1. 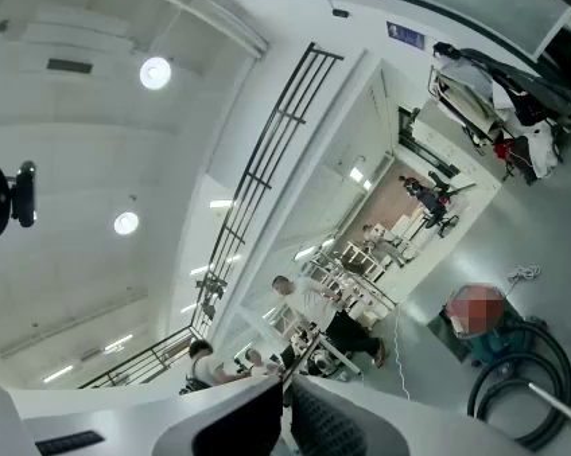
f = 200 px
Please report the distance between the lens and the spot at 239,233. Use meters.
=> about 4.45 m
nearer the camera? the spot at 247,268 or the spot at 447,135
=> the spot at 447,135
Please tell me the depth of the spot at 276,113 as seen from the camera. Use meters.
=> about 3.76 m
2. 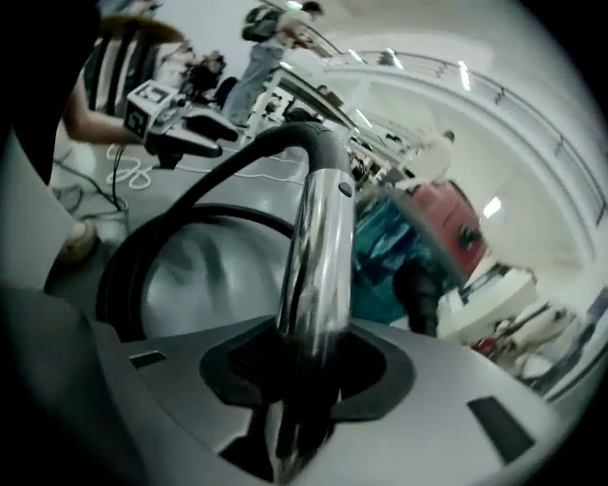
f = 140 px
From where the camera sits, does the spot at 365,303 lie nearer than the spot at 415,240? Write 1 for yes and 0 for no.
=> 0
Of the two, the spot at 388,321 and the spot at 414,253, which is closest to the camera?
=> the spot at 414,253
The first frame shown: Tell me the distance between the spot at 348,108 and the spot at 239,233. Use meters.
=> about 3.13 m
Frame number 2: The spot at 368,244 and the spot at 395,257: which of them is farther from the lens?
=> the spot at 368,244
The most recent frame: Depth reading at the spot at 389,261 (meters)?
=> about 0.27 m
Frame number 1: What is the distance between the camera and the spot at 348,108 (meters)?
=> about 2.95 m
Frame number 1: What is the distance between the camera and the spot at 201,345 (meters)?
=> about 1.73 m
